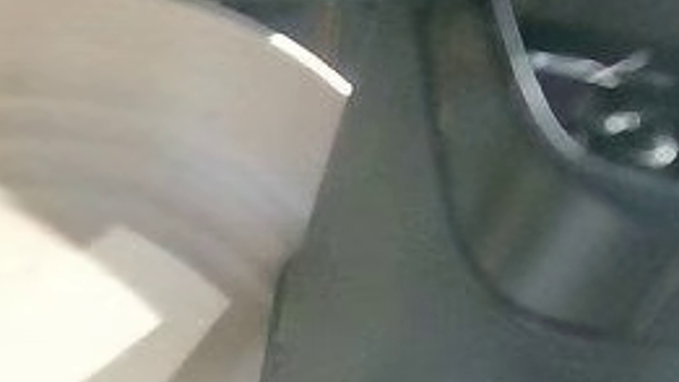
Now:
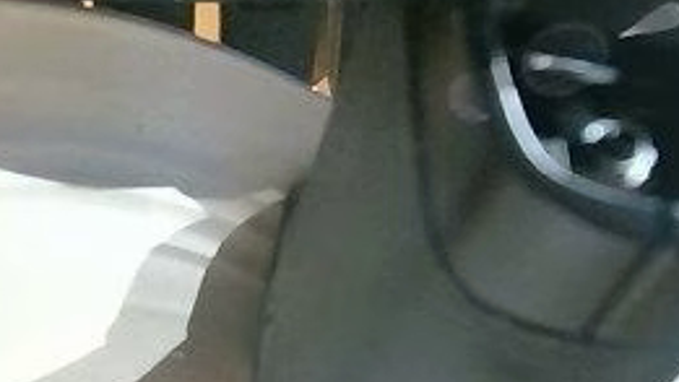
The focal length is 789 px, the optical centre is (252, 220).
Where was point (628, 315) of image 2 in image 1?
on the gripper
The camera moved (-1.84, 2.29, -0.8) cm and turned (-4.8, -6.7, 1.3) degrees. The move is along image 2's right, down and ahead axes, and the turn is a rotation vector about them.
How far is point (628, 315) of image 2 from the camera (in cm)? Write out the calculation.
Match in image 1: it moves with the camera, so can't triangulate
Estimated depth ≈ 5.1 cm
